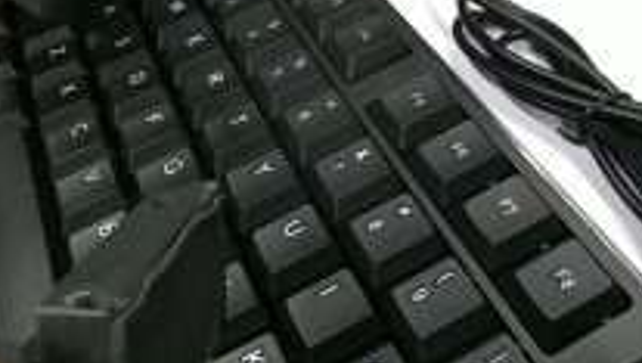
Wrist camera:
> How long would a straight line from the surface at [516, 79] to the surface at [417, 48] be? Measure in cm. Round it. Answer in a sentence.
Between the surface at [516, 79] and the surface at [417, 48], the distance is 3 cm.
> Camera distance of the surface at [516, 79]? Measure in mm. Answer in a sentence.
Relative to the camera, the surface at [516, 79] sits at a depth of 175 mm.
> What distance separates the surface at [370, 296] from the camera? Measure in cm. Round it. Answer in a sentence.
From where the picture was taken, the surface at [370, 296] is about 14 cm away.
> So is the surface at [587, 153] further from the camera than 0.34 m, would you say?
No
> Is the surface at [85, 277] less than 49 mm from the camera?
No
